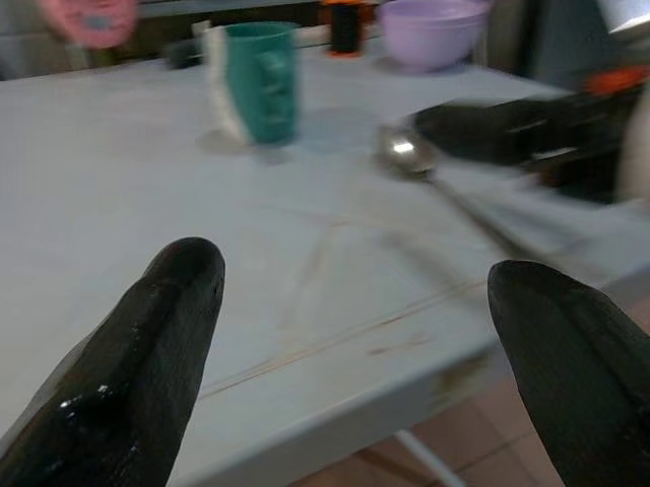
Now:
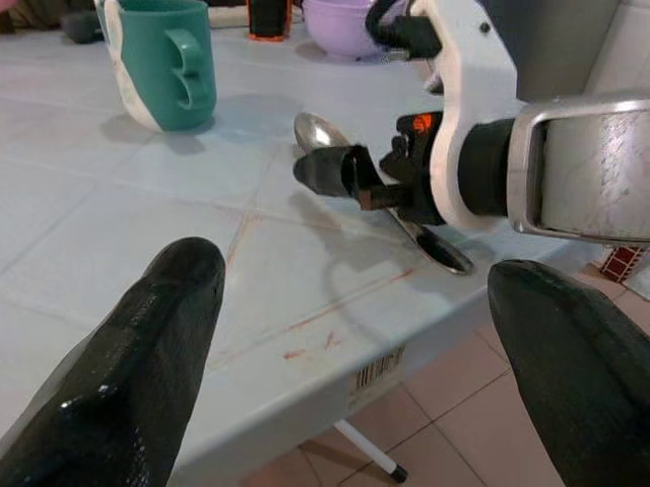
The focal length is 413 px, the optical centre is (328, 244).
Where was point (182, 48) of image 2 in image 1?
[274, 67]
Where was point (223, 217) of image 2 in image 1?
[310, 222]
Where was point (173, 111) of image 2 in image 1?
[262, 125]
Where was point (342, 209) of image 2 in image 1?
[425, 215]
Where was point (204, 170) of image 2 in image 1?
[290, 179]
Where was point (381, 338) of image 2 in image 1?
[466, 340]
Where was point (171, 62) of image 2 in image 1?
[261, 81]
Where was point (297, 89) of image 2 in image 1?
[374, 102]
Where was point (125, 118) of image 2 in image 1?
[218, 133]
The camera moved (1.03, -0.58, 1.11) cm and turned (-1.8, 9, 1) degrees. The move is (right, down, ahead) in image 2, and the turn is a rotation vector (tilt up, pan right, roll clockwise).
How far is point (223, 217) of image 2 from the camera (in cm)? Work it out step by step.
Match in image 1: (310, 222)
Lens distortion: small
Corrected for the turn = (310, 222) rotated by (1.8, -9, -1) degrees = (243, 209)
Parallax in x = 243 - 223 = 20 px
Pixels from centre = 243 - 328 = -85 px
Depth = (focal length × move right - pixels from centre × move ahead) / parallax = (413 × 1.03 - (-85) × 1.11) / 20 = (425.39 - (-94.35)) / 20 = 519.74 / 20 = 26.0 cm
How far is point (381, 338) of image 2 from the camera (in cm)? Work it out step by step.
Match in image 1: (466, 340)
Lens distortion: small
Corrected for the turn = (466, 340) rotated by (1.8, -9, -1) degrees = (398, 321)
Parallax in x = 398 - 381 = 17 px
Pixels from centre = 398 - 328 = 70 px
Depth = (focal length × move right - pixels from centre × move ahead) / parallax = (413 × 1.03 - 70 × 1.11) / 17 = (425.39 - 77.7) / 17 = 347.69 / 17 = 20.5 cm
